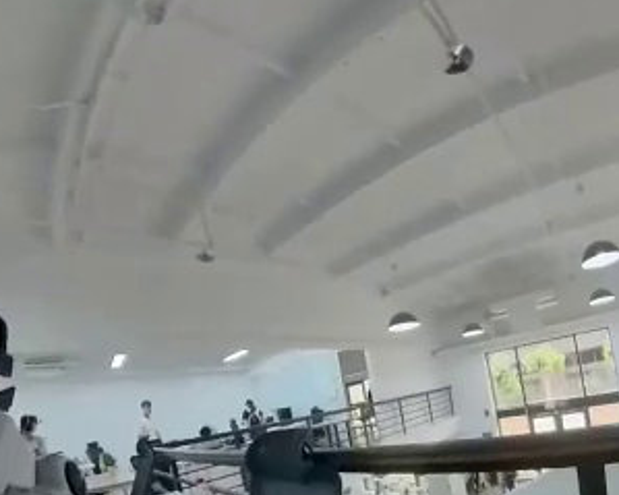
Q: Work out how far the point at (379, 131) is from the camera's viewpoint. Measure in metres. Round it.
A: 3.36 m
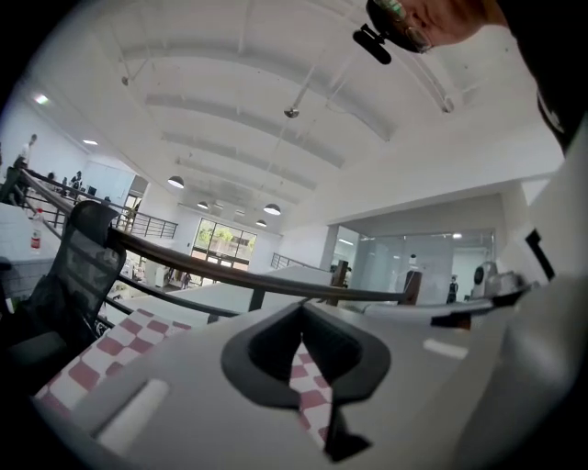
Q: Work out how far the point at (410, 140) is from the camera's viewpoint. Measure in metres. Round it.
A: 1.49 m
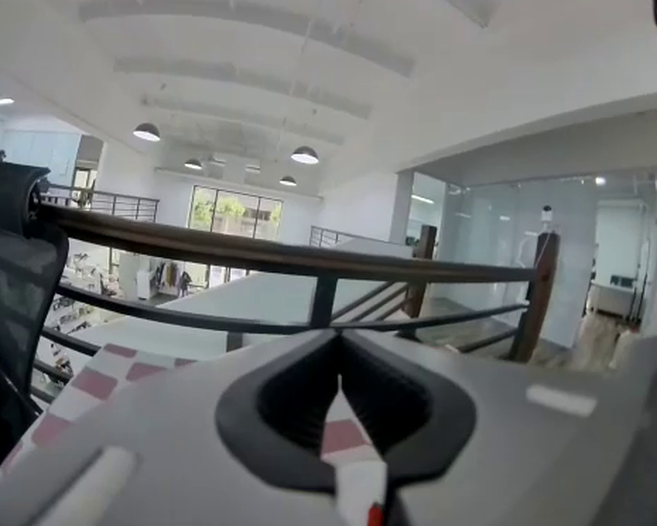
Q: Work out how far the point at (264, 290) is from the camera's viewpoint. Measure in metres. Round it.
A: 1.93 m
